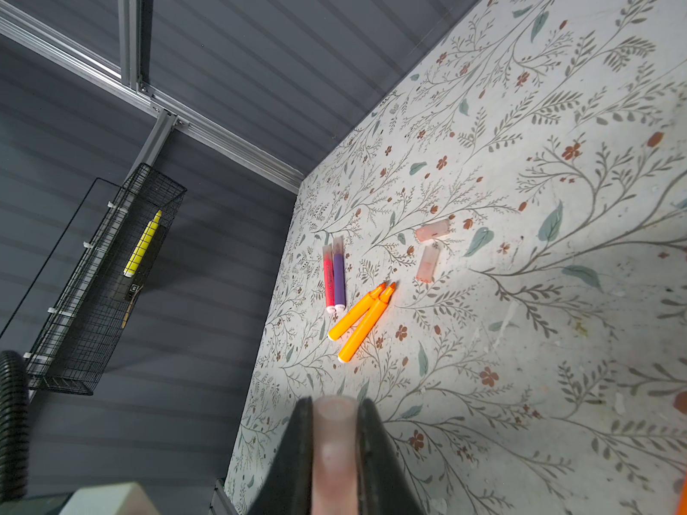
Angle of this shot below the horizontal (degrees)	29
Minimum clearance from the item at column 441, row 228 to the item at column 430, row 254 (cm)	1.3
